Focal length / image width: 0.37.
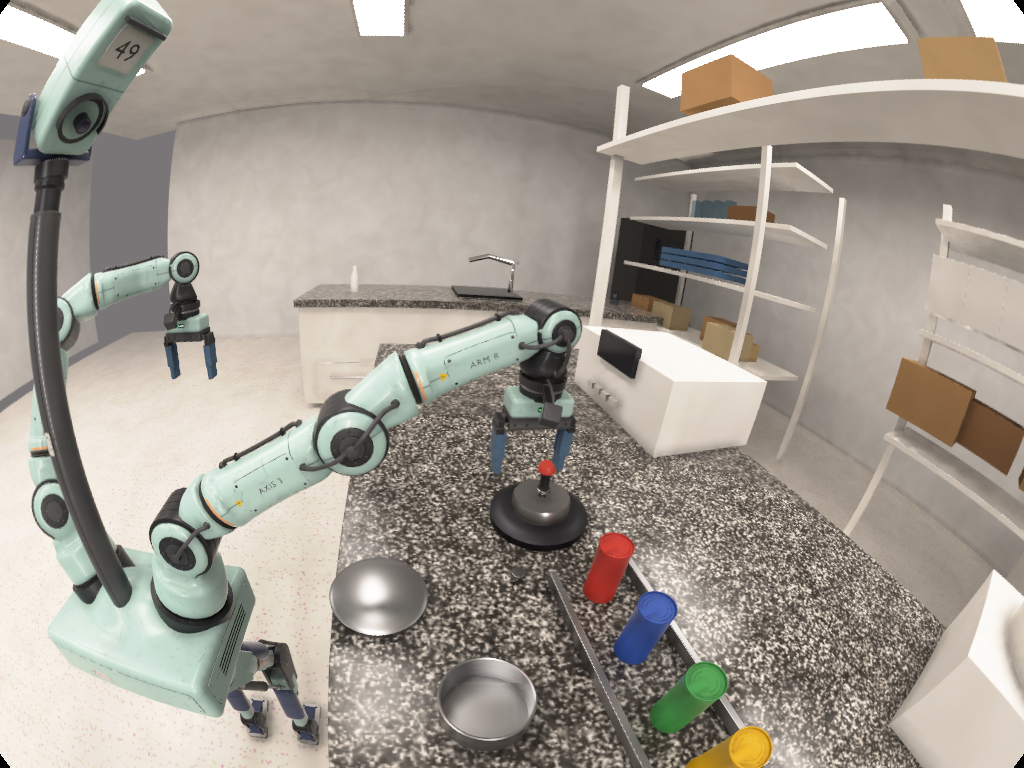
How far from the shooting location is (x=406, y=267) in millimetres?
4790

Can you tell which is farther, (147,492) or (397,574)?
(147,492)

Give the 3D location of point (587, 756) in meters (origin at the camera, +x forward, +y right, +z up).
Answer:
(0.280, 0.086, -0.426)

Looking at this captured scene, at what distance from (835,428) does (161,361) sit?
804.9 cm

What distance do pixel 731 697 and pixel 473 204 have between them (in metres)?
5.255

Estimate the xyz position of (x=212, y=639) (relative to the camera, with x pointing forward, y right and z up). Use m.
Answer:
(0.362, -0.462, -0.394)

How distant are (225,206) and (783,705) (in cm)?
617.8

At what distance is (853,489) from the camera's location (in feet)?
7.741

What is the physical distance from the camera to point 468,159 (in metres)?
4.426

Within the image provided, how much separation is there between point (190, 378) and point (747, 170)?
216.60 inches

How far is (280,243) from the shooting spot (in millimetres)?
4186

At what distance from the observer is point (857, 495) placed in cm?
227.0

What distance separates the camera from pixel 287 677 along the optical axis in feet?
2.238

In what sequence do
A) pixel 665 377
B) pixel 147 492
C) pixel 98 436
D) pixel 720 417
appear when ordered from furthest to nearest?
1. pixel 98 436
2. pixel 147 492
3. pixel 720 417
4. pixel 665 377

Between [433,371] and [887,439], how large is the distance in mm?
2120

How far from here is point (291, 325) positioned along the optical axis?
15.215ft

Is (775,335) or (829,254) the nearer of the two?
(829,254)

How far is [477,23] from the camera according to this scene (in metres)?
2.039

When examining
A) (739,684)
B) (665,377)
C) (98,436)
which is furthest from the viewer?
(98,436)

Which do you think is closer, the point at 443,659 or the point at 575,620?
the point at 443,659

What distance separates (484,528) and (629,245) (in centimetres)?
453.3

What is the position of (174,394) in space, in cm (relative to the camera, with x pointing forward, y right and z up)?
(268.4, -328.9, -10.2)

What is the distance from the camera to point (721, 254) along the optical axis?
15.954 feet
